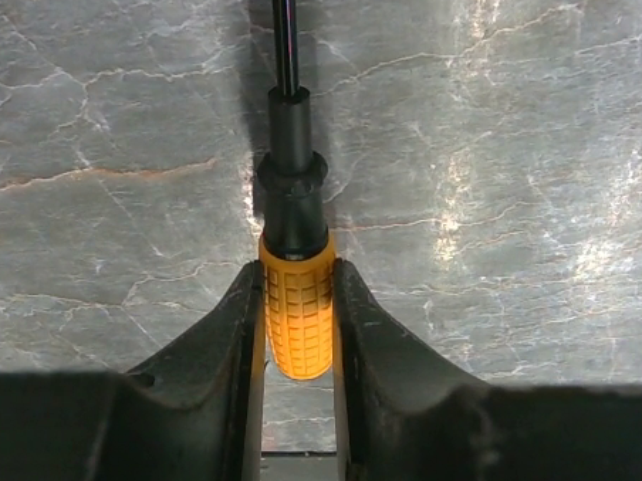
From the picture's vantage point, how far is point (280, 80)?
0.112 meters

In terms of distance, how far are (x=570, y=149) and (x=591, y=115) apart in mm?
10

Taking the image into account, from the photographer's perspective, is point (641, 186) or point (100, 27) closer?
point (100, 27)

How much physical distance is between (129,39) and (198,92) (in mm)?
18

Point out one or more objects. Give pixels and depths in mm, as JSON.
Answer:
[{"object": "table", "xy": [556, 75], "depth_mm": 119}, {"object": "screwdriver", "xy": [294, 168], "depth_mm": 123}]

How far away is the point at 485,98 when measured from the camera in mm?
123

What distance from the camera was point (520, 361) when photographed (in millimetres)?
210

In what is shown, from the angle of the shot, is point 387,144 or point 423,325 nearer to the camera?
point 387,144

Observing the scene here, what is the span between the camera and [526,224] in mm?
155

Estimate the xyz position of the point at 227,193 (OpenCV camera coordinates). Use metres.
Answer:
(-0.024, -0.012, 0.145)

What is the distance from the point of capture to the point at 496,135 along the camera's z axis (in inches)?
5.17

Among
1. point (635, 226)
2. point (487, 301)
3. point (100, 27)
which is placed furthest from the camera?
point (487, 301)

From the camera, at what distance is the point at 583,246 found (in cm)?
16.2

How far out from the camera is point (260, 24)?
11.0cm

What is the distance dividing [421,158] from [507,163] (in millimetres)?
22

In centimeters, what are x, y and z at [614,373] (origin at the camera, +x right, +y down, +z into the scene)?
(11.2, 5.1, 21.7)

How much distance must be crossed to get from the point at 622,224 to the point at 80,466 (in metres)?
0.158

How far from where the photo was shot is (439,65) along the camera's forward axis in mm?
117
